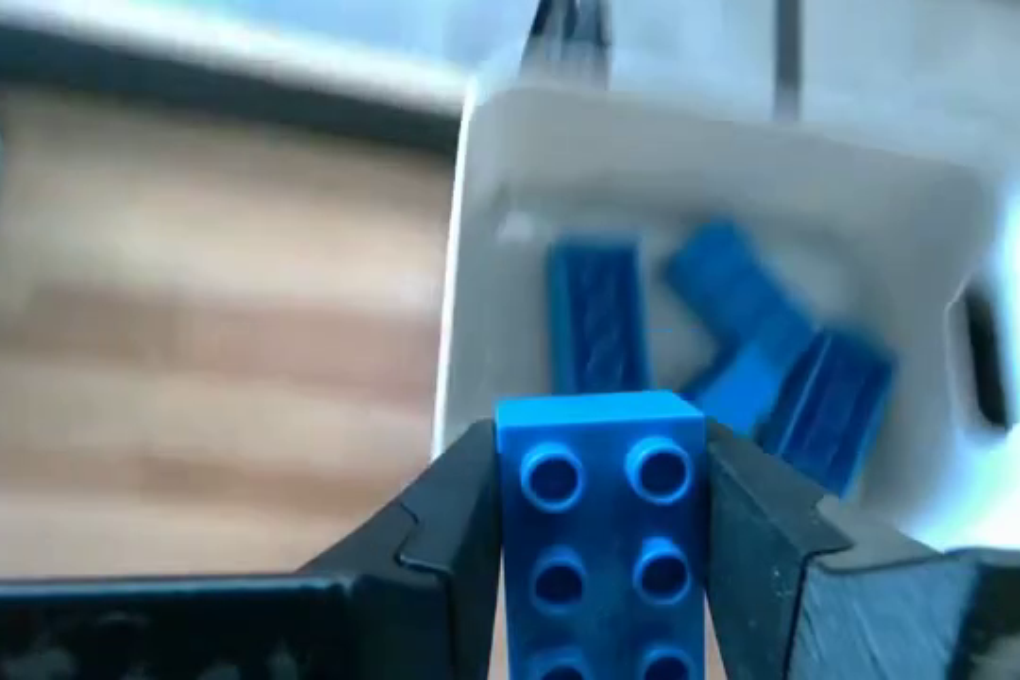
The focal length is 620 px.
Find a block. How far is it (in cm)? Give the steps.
Position in the image: (594, 286)
Opposite edges: (549, 317), (642, 312)
Apparent size = √((642 − 549)² + (317 − 312)²) = 93 px
Actual size ≈ 3.5 cm
Depth = focal length × actual size ÷ apparent size = 620 × 3.5 ÷ 93 = 23.3 cm
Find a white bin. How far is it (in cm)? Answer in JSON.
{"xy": [888, 223], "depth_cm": 25.3}
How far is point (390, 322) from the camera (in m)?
0.237
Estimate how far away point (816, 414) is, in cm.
24.1
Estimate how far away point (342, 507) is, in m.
0.218
